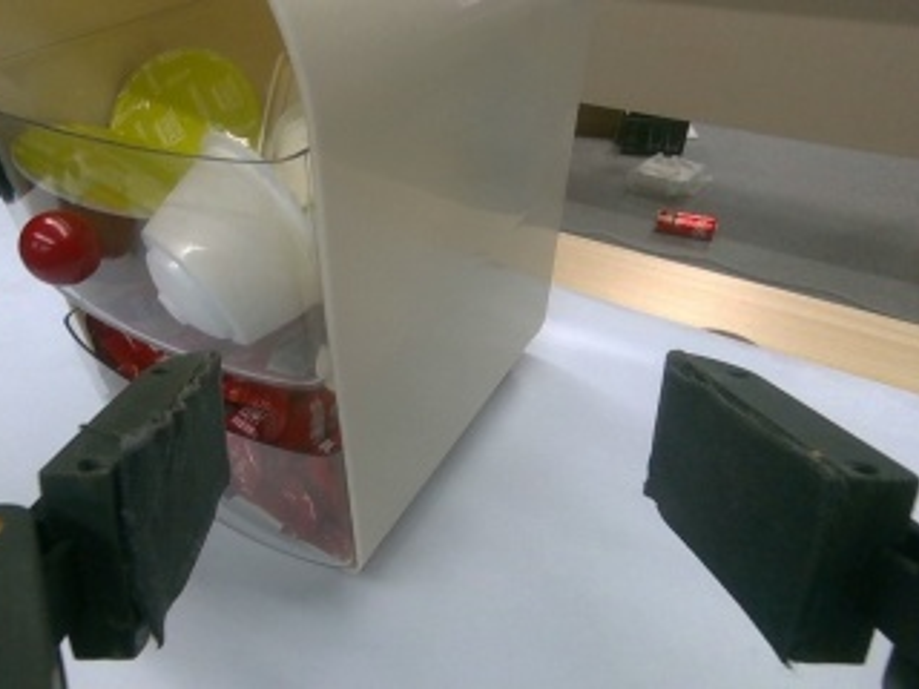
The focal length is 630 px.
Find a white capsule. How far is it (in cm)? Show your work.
Pixel: (236, 265)
Opposite edges: (182, 180), (279, 325)
Size in the image = sqrt((279 - 182)^2 + (325 - 180)^2) = 174 px
Real size: about 4.0 cm
Depth = focal length * real size / size in the image = 630 * 4.0 / 174 = 14.5 cm
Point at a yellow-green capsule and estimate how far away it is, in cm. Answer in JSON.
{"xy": [182, 87], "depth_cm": 20.9}
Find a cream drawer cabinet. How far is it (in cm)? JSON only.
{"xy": [426, 216], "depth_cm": 16.0}
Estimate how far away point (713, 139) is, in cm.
213.6
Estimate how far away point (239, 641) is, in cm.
21.0
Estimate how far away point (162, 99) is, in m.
0.208
